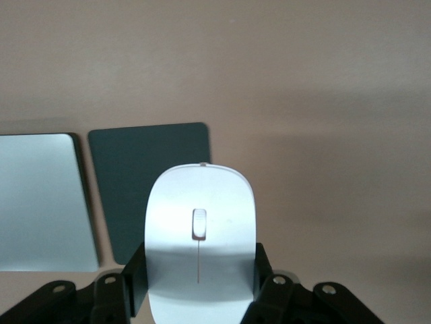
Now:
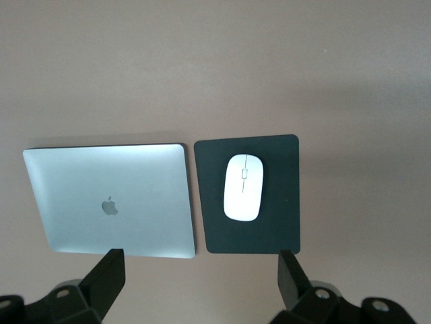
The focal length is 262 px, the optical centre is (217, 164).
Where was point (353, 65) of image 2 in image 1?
[265, 37]
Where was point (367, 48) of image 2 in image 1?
[279, 17]
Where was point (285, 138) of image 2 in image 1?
[193, 126]
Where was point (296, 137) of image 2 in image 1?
[205, 125]
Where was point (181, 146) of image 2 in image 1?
[69, 136]
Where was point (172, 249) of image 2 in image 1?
[70, 261]
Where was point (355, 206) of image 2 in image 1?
[278, 204]
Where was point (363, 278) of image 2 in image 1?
hidden
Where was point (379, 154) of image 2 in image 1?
[300, 144]
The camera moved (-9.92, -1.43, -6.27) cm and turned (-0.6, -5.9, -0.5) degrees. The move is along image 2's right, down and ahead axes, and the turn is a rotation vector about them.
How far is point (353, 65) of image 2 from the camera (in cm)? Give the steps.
Match in image 1: (265, 37)
Lens distortion: small
Corrected for the turn = (265, 37) rotated by (0.6, 5.9, 0.5) degrees = (295, 31)
Parallax in x = 295 - 353 = -58 px
Pixels from centre = 295 - 217 = 78 px
Depth = (focal length · move right - pixels from centre · move ahead) / parallax = (262 · (-9.92) - 78 · (-6.27)) / (-58) = (-2599.04 - (-489.06)) / (-58) = -2109.98 / (-58) = 36.4 cm
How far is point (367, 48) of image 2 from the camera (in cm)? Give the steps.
Match in image 1: (279, 17)
Lens distortion: small
Corrected for the turn = (279, 17) rotated by (0.6, 5.9, 0.5) degrees = (310, 9)
Parallax in x = 310 - 367 = -57 px
Pixels from centre = 310 - 217 = 93 px
Depth = (focal length · move right - pixels from centre · move ahead) / parallax = (262 · (-9.92) - 93 · (-6.27)) / (-57) = (-2599.04 - (-583.11)) / (-57) = -2015.93 / (-57) = 35.4 cm
